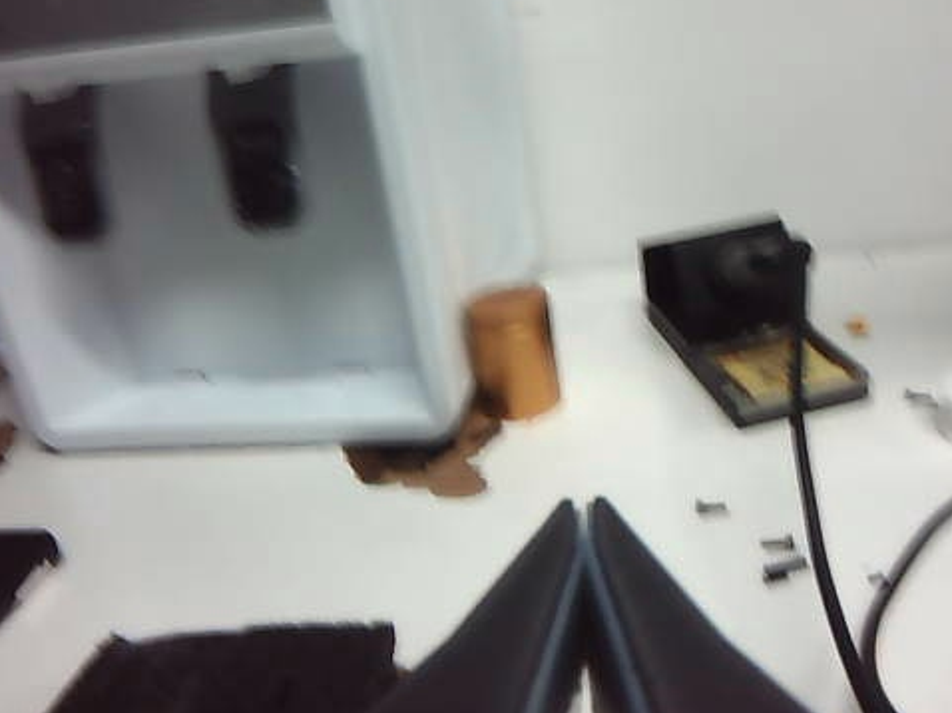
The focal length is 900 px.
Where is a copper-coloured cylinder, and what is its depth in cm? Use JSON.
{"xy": [508, 321], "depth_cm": 46.7}
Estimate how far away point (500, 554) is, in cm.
38.9
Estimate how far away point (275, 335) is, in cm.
51.4
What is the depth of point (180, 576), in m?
0.401
